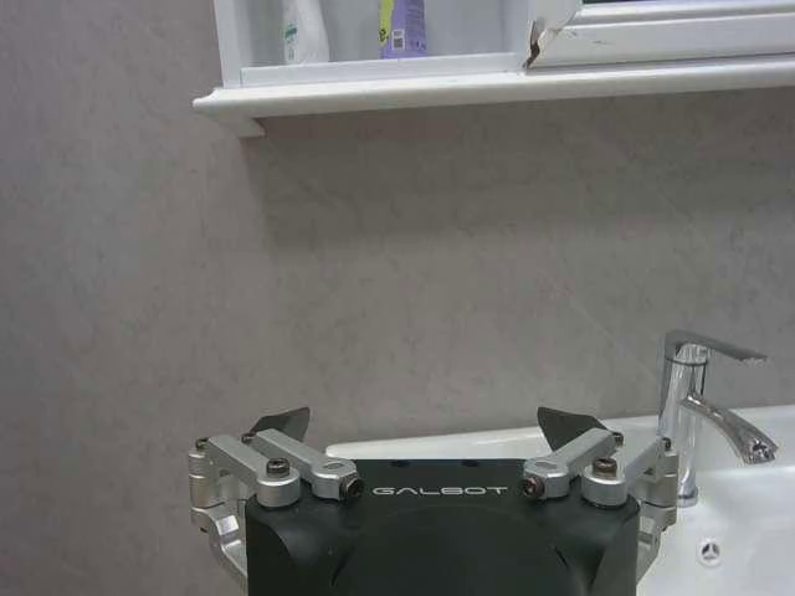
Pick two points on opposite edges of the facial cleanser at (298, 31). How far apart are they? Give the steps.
Actual size: about 4.0 cm
Edge pixels: (283, 32), (326, 30)
Size in the image = sqrt((326 - 283)^2 + (32 - 30)^2) = 43 px
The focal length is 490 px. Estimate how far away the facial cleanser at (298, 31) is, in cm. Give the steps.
Depth = focal length * actual size / size in the image = 490 * 4.0 / 43 = 45.6 cm
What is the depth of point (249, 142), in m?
0.55
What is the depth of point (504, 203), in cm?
56.3
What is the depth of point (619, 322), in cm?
59.1
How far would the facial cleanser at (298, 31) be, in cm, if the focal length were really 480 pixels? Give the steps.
Depth = focal length * actual size / size in the image = 480 * 4.0 / 43 = 44.7 cm
